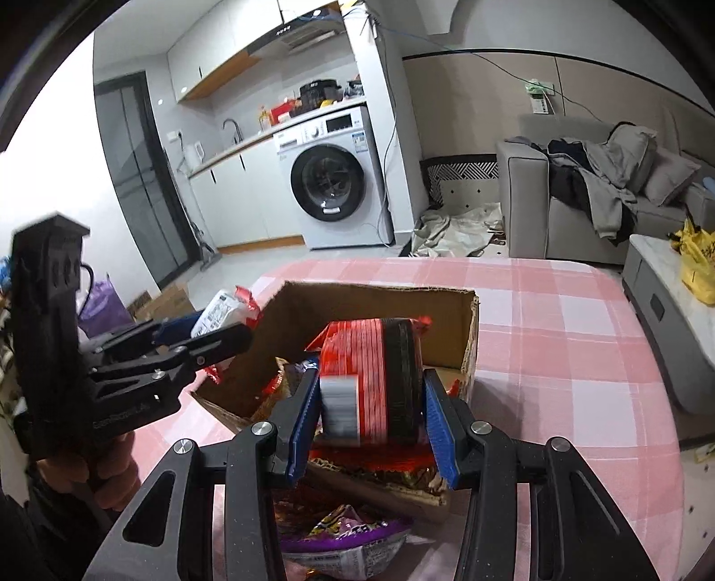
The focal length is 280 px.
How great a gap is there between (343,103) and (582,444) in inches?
74.34

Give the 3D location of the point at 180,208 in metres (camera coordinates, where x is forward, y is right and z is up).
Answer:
(2.231, -1.984, 1.049)

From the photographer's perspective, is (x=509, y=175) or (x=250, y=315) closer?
(x=250, y=315)

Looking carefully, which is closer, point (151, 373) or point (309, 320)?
point (151, 373)

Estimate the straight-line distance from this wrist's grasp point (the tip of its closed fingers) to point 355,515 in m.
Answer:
0.110

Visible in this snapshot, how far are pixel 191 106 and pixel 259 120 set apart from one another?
1045mm

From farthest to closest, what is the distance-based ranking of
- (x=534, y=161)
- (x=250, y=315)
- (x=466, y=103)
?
1. (x=466, y=103)
2. (x=534, y=161)
3. (x=250, y=315)

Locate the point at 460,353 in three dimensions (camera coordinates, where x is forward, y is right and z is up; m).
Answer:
(0.266, 0.092, -0.045)

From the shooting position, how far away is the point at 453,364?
0.279 meters

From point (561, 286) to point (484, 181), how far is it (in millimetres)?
1937

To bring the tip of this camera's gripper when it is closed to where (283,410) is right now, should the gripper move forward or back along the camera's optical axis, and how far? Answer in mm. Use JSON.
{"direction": "back", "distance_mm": 42}

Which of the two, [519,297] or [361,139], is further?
[361,139]

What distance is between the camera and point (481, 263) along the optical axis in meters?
0.470

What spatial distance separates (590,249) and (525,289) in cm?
122.3

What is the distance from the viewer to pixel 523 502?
160 mm

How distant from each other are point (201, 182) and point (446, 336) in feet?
9.650

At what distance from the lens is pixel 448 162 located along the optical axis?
6.337 ft

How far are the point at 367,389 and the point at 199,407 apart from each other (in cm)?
34.6

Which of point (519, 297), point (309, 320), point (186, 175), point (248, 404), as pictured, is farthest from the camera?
point (186, 175)

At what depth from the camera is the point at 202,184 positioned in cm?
219.7

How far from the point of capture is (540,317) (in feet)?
1.075

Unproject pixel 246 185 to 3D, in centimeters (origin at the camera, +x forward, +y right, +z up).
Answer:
(204.5, -108.1, 107.5)

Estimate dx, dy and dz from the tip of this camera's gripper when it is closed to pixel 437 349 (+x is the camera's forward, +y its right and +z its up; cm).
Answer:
(14.5, 6.9, -0.5)

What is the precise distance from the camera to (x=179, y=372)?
0.120 meters

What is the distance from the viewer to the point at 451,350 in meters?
0.267

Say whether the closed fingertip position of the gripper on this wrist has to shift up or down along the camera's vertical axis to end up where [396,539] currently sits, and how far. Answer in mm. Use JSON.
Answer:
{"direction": "down", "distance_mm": 122}

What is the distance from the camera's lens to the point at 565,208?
1.056m
